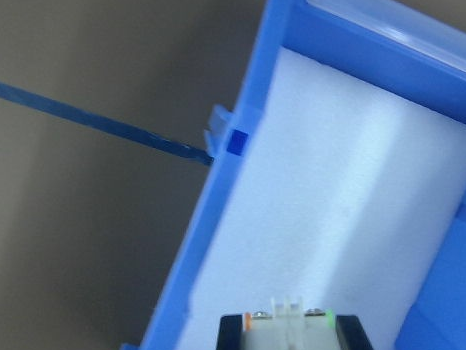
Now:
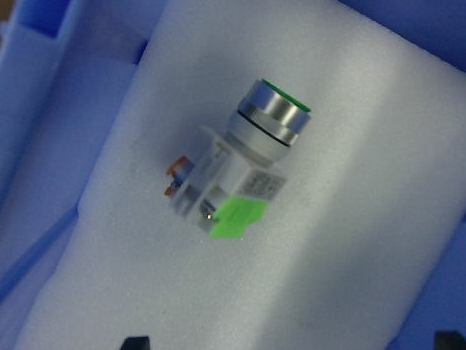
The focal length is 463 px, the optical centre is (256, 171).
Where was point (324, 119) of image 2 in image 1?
[355, 156]
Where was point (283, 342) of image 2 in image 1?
[336, 312]
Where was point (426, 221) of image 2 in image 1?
[429, 219]
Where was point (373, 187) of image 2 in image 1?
[391, 199]
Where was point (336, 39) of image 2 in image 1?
[359, 103]
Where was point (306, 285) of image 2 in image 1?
[350, 270]
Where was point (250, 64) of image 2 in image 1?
[303, 125]
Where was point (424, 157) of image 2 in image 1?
[425, 176]
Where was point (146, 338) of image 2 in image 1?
on the gripper
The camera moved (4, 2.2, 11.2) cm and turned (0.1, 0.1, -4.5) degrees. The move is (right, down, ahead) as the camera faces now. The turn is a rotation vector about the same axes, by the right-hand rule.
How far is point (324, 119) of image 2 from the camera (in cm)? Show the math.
Same point in image 1: (355, 156)
Lens distortion: small
With the camera's turn undone = (355, 156) rotated by (-0.1, -0.1, 4.5) degrees = (355, 165)
Shift in y = 165 − 119 = 46 px
Pixels from centre = 165 − 171 = -6 px
Depth = (focal length × move down − pixels from centre × move ahead) ÷ shift = (463 × 2.2 − (-6) × 11.2) ÷ 46 = (1018.6 − (-67.2)) ÷ 46 = 1085.8 ÷ 46 = 23.6 cm
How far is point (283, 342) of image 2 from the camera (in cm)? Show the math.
Same point in image 1: (336, 312)
Lens distortion: small
With the camera's turn undone = (336, 312) rotated by (-0.1, -0.1, 4.5) degrees = (324, 319)
Shift in x = 324 − 283 = 41 px
Pixels from centre = 324 − 256 = 68 px
Depth = (focal length × move right − pixels from centre × move ahead) ÷ shift = (463 × 4 − 68 × 11.2) ÷ 41 = (1852 − 761.6) ÷ 41 = 1090.4 ÷ 41 = 26.6 cm
